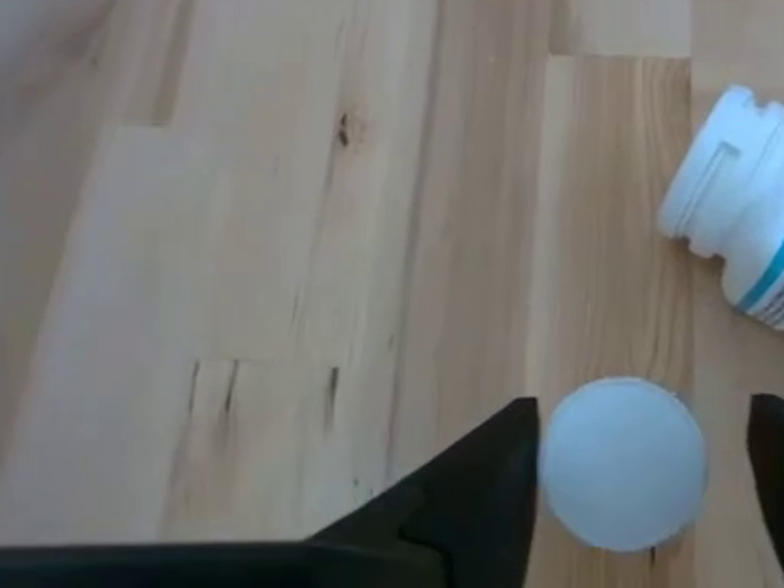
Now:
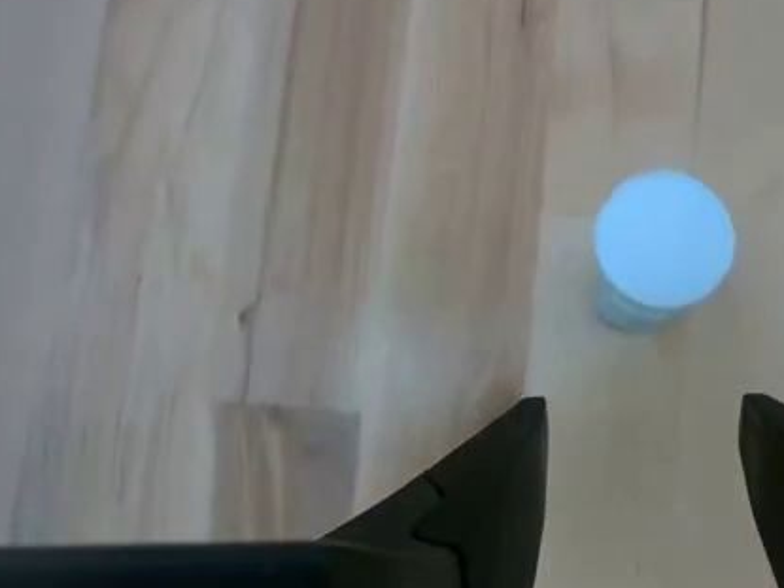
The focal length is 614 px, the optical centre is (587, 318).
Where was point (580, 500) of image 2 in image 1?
out of view
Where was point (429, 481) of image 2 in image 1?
on the gripper
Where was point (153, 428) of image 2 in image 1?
out of view
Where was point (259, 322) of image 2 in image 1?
out of view
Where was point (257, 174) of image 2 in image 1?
out of view
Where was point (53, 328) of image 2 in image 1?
out of view
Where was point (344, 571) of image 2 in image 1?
on the gripper
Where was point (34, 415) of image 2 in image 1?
out of view
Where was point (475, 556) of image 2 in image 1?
on the gripper
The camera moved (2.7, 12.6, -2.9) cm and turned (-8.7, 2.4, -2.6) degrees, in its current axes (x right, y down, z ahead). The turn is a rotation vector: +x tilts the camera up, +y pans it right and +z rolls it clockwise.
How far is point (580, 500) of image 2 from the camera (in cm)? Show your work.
Same point in image 1: out of view, so can't triangulate
Depth by eye ≈ 16.7 cm
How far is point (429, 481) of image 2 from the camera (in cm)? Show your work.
Same point in image 1: it moves with the camera, so can't triangulate
Depth by eye ≈ 7.3 cm
